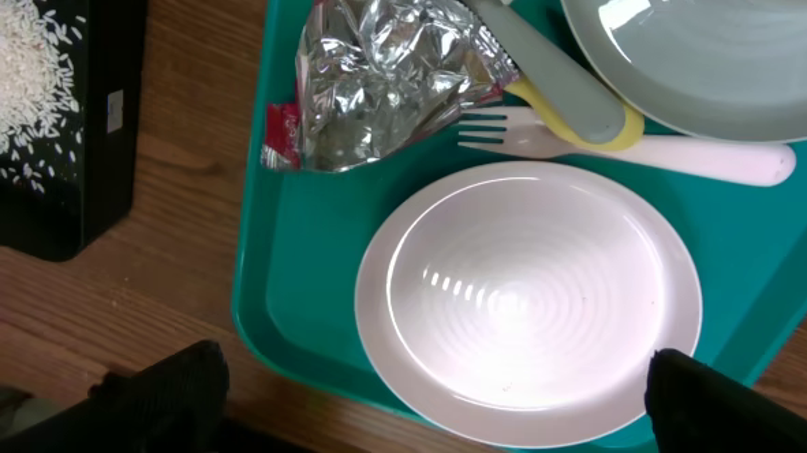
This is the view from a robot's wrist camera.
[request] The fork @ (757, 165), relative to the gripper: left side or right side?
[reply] Right.
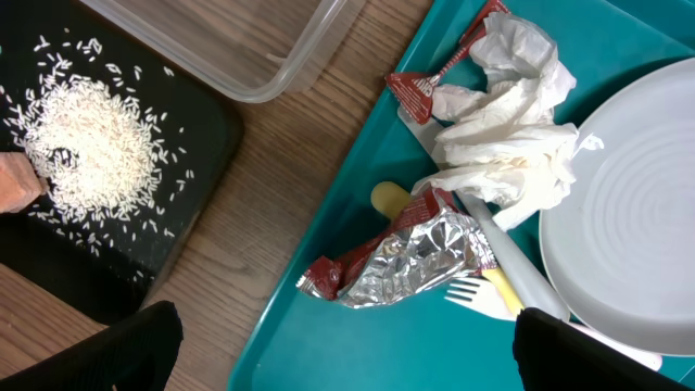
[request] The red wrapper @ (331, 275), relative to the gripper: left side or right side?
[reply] Left.
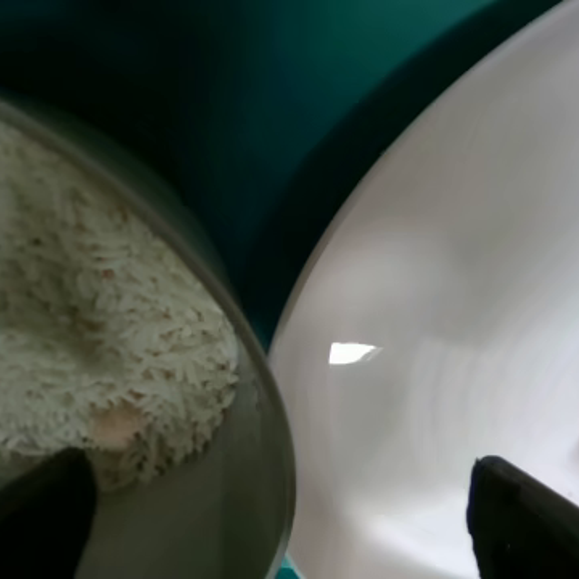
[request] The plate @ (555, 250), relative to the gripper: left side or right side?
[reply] Right.
